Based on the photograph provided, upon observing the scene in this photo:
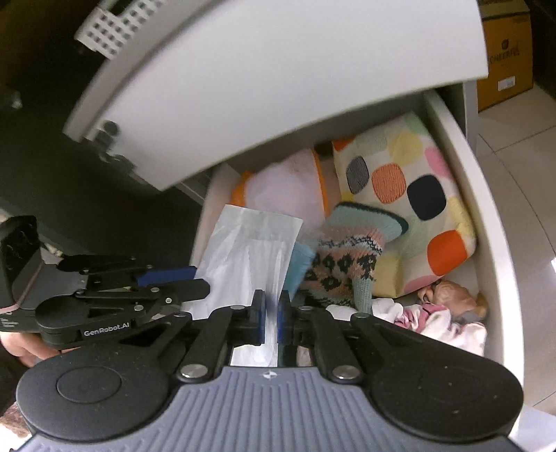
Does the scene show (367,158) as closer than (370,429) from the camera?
No

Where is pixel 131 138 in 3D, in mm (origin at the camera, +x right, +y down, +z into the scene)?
(-145, -112, 251)

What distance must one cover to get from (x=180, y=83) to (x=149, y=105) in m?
0.043

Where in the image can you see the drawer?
(487, 222)

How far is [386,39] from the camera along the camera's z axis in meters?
0.141

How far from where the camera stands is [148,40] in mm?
152

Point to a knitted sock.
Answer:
[347,257]

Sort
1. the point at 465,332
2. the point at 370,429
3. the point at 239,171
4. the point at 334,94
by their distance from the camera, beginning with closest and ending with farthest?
the point at 370,429 < the point at 465,332 < the point at 334,94 < the point at 239,171

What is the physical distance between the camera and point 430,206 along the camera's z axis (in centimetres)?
19.9

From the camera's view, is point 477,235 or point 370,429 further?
point 477,235

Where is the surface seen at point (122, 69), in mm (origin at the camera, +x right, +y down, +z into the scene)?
(-124, -151, 174)

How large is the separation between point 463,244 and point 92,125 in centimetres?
37.7

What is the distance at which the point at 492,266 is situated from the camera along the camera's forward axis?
0.464ft

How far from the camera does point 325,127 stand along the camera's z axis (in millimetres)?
306

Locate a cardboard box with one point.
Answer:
(503, 52)

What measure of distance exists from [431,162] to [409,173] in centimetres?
2.5

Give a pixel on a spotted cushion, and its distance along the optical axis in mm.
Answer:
(410, 187), 217 mm

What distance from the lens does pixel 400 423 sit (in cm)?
3.9

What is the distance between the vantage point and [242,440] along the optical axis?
39 mm

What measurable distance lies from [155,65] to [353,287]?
235 mm

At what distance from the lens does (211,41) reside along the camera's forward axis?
0.158 meters
